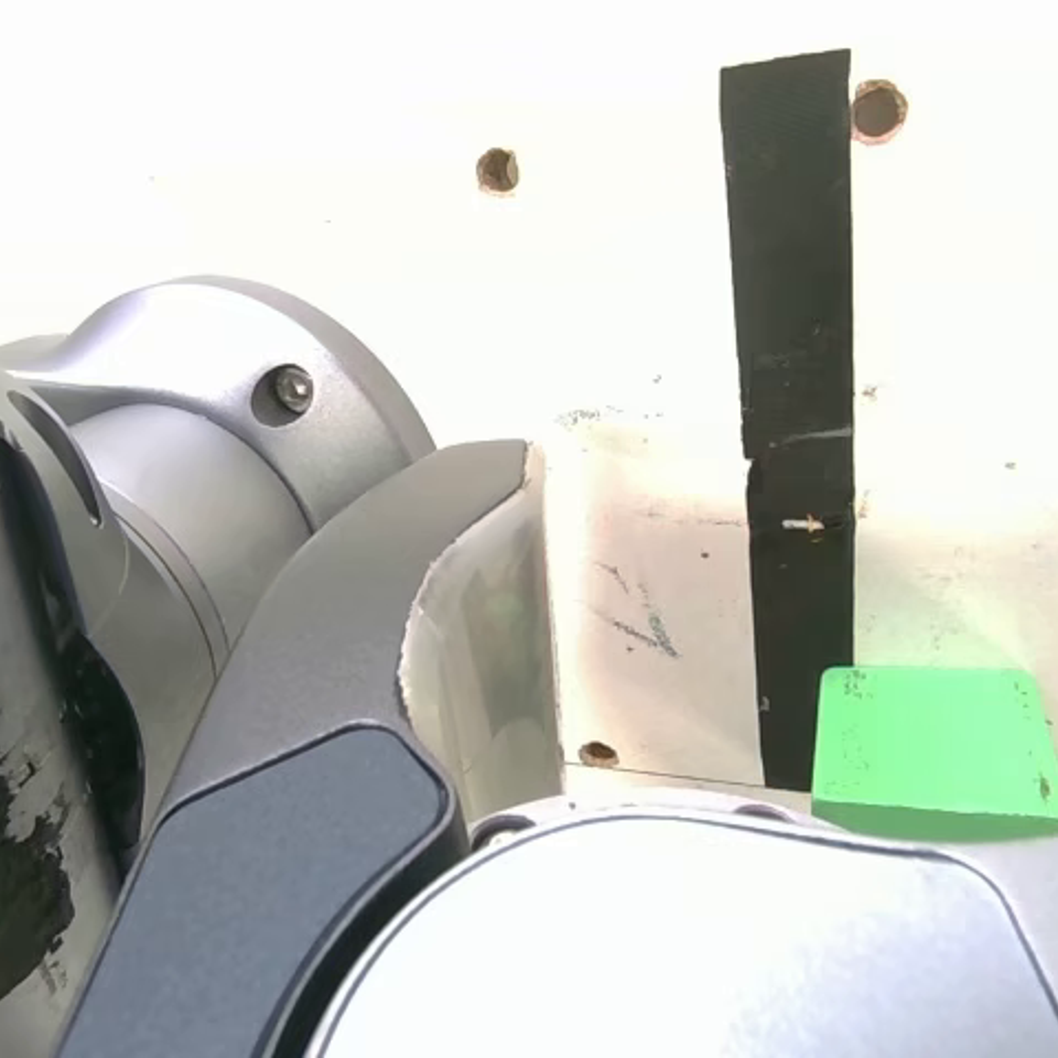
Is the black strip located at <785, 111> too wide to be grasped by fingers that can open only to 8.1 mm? Yes
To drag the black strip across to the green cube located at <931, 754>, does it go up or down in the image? Down
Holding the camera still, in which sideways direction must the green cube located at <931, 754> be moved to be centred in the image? Left
